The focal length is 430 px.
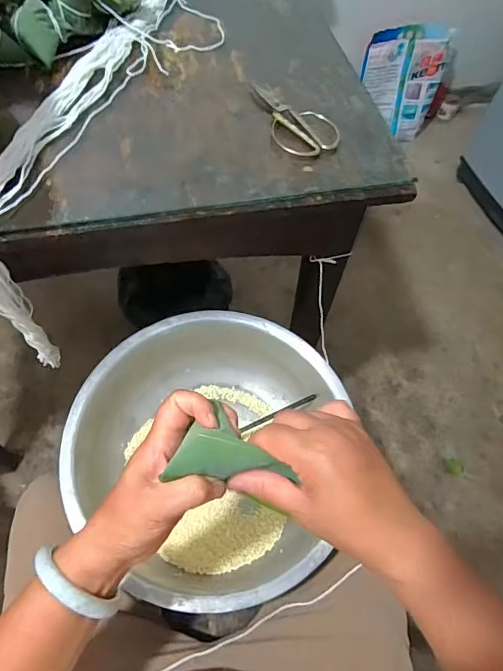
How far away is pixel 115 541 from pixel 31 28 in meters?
0.563

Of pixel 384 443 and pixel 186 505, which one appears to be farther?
pixel 384 443

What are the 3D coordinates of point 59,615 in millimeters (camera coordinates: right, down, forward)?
(-139, 203, 312)

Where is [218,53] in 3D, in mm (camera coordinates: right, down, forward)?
(-44, -375, 573)

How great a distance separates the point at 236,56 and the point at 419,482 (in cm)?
103.3

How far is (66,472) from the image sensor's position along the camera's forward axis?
50.8 cm

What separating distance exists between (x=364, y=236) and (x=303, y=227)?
0.855 metres

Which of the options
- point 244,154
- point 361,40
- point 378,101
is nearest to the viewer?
point 244,154

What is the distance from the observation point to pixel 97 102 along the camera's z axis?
0.506 m

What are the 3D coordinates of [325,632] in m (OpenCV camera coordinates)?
(0.085, 0.342, 0.496)

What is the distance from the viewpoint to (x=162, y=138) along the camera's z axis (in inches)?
19.41

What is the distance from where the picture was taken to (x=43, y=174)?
44.6cm

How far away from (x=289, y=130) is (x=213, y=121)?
0.299 ft

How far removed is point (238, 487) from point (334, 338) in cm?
104.5

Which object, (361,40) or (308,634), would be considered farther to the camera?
(361,40)

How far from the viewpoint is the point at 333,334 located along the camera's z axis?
4.402ft

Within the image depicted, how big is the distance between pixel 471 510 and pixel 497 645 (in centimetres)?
91.9

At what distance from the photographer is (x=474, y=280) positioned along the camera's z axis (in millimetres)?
1636

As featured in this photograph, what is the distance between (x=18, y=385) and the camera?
1155 millimetres

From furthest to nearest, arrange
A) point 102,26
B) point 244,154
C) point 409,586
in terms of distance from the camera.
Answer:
point 102,26
point 244,154
point 409,586

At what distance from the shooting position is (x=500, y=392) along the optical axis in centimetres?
128.4

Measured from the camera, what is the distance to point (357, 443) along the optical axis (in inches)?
12.12

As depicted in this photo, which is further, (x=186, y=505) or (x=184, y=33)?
(x=184, y=33)
